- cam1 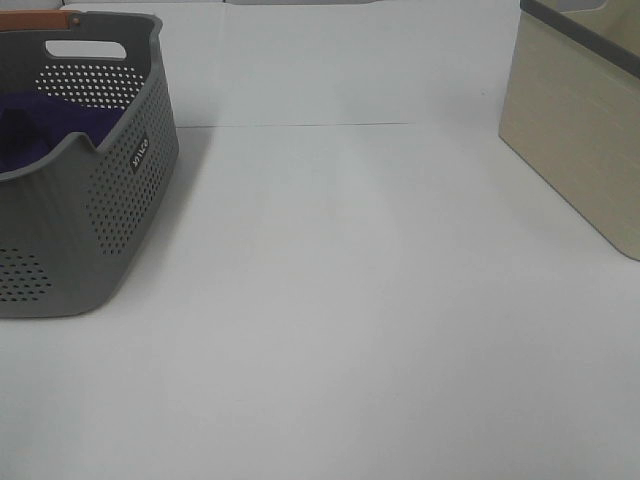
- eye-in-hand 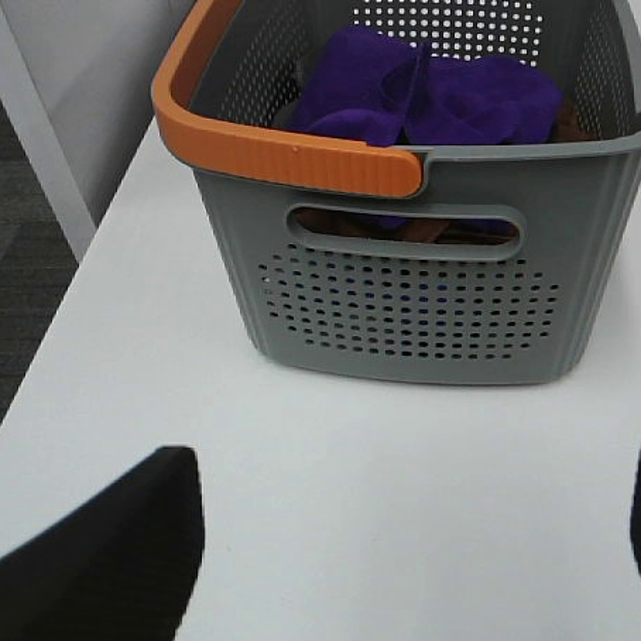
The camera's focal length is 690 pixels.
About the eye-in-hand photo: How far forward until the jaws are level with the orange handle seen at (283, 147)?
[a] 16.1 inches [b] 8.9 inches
b
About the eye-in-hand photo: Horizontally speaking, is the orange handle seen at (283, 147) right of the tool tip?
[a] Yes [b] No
b
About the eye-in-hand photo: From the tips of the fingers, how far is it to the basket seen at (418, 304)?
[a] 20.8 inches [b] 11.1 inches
b
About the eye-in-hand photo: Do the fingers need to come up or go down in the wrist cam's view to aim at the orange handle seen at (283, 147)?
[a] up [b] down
a
